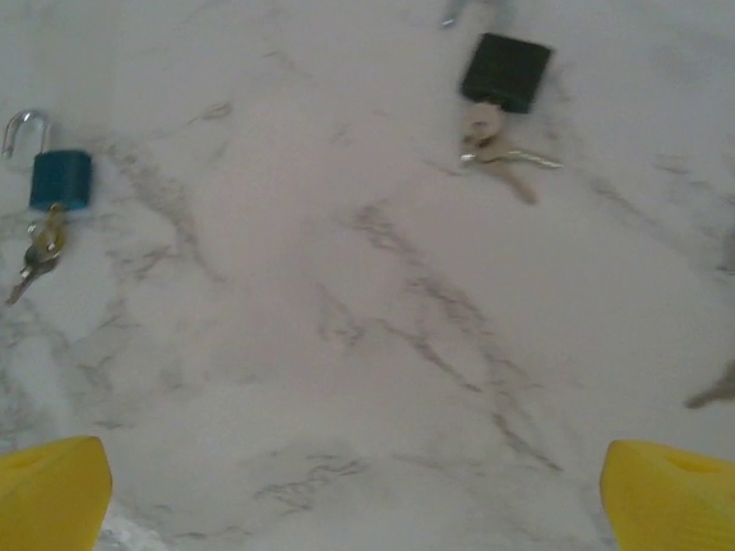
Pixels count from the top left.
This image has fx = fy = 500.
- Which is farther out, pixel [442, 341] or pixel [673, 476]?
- Pixel [442, 341]
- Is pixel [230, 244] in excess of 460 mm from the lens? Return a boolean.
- False
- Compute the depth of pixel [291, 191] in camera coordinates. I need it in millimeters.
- 214 mm
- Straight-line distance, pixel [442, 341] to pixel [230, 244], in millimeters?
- 96 mm
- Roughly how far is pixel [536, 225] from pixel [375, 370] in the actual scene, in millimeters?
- 88 mm
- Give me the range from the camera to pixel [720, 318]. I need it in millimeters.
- 196 mm
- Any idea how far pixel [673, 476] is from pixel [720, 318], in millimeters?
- 150 mm
